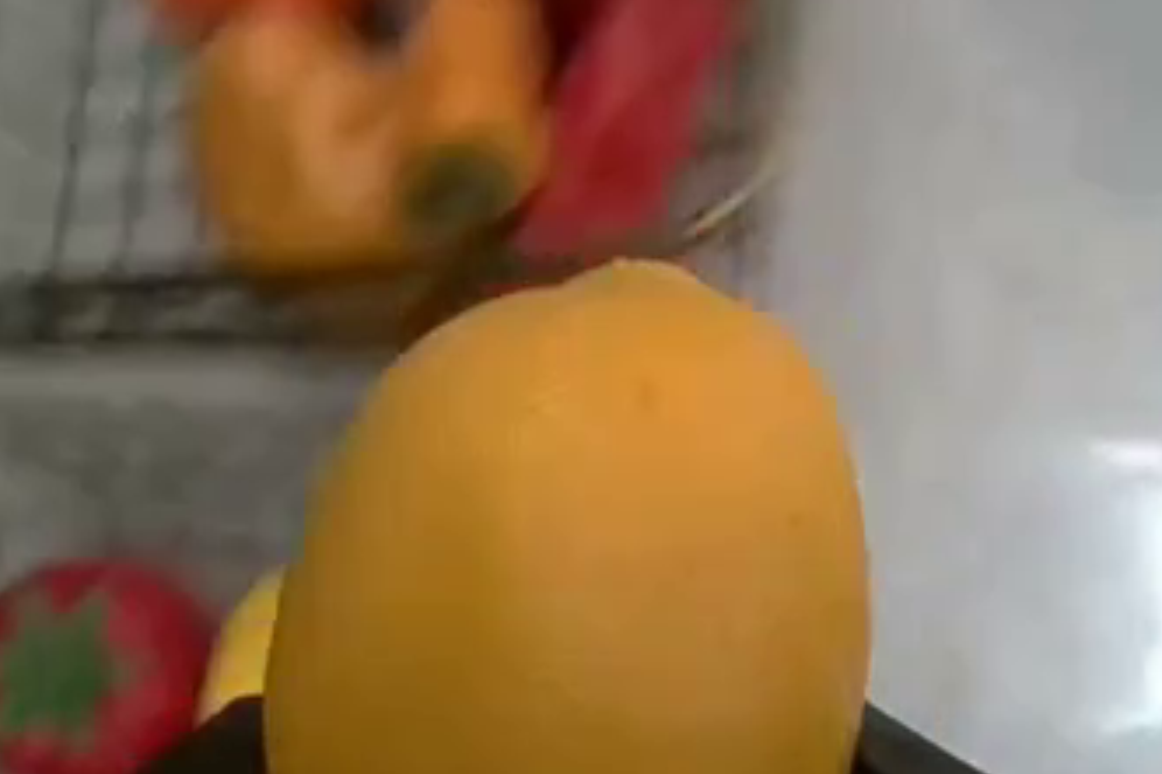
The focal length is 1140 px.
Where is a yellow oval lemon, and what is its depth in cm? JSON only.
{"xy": [568, 660], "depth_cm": 7.9}
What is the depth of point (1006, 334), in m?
0.278
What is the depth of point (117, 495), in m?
0.376
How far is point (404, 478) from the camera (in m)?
0.087
